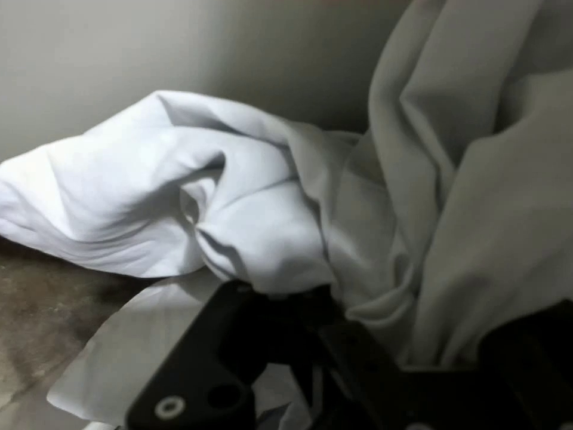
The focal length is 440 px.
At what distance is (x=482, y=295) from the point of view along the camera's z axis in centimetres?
10.1

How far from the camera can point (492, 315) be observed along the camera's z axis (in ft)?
0.333

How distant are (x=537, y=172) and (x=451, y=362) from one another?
5.0 centimetres

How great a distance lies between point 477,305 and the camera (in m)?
0.101

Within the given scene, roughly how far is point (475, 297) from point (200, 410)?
6.6cm

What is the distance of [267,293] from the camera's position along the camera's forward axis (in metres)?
0.124

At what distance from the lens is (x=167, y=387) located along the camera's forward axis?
0.087 meters

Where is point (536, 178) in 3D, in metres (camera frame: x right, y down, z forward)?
(0.058, -0.008, 0.099)

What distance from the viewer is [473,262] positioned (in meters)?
0.099

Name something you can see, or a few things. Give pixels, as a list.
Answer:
- light blue cloth [264, 208]

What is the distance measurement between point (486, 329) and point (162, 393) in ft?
0.241

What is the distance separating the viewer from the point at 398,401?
76 millimetres

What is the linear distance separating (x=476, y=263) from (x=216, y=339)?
63 mm

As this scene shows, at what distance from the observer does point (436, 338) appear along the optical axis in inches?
4.15

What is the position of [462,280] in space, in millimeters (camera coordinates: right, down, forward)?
(41, 15, 100)
